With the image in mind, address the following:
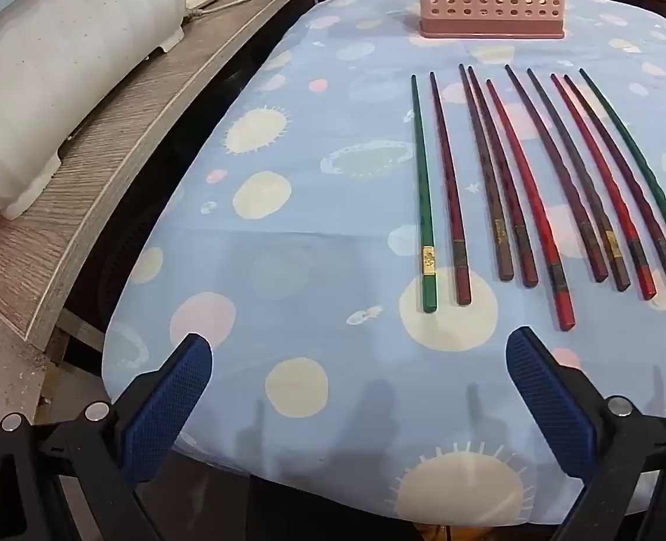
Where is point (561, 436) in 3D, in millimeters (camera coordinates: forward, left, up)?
(70, -56, -44)

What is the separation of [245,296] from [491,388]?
155mm

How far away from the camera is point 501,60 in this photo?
296 mm

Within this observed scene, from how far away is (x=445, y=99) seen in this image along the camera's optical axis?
0.28 metres

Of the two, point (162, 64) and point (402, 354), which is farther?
point (162, 64)

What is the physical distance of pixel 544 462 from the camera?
0.14 metres

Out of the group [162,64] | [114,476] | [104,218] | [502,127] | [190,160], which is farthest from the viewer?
[190,160]

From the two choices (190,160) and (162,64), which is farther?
(190,160)

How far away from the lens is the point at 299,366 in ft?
0.64

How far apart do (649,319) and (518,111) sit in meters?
0.20

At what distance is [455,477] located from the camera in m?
0.15

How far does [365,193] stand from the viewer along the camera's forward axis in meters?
0.25

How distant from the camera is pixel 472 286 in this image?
193 mm

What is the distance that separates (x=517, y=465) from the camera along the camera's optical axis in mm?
139

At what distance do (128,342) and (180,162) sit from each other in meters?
0.51

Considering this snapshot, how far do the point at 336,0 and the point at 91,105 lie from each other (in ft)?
1.48

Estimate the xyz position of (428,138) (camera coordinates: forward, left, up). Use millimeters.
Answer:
(260, -74, 102)

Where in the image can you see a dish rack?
(33, 81)
